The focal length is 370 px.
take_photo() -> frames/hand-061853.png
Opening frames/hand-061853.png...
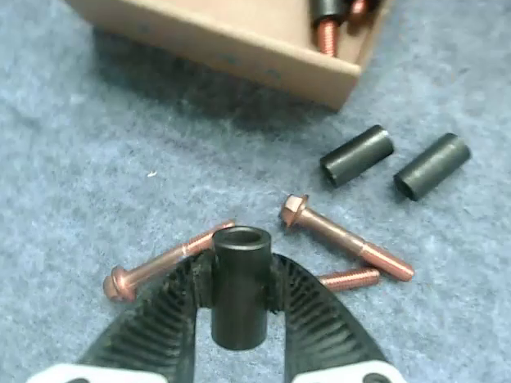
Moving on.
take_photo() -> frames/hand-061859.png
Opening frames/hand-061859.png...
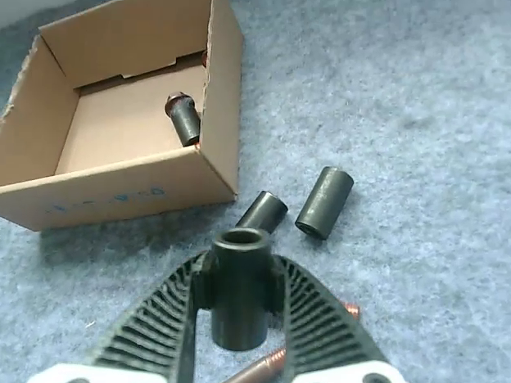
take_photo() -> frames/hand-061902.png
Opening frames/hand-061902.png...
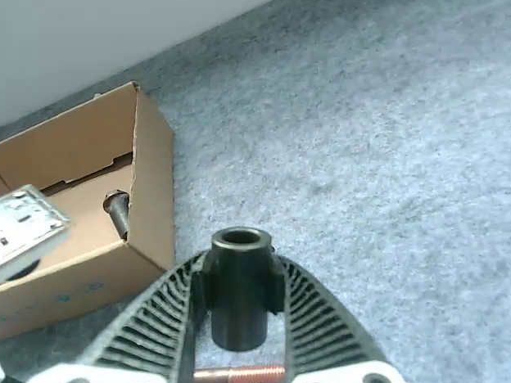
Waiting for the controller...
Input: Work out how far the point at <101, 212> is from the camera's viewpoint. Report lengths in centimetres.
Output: 29.7
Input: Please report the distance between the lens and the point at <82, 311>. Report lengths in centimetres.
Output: 24.1
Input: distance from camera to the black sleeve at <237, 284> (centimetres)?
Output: 10.4
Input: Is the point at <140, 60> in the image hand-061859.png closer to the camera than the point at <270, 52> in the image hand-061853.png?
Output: Nope.
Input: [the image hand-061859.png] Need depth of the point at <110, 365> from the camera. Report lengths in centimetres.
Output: 7.9
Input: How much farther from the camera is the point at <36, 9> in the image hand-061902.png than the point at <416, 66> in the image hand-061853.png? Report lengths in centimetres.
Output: 18.3
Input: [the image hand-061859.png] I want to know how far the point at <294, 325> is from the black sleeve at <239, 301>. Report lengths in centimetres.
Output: 2.6
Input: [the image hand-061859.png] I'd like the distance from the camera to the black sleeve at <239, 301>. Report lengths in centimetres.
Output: 11.2
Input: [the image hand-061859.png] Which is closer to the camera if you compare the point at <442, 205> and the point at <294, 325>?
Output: point at <294, 325>
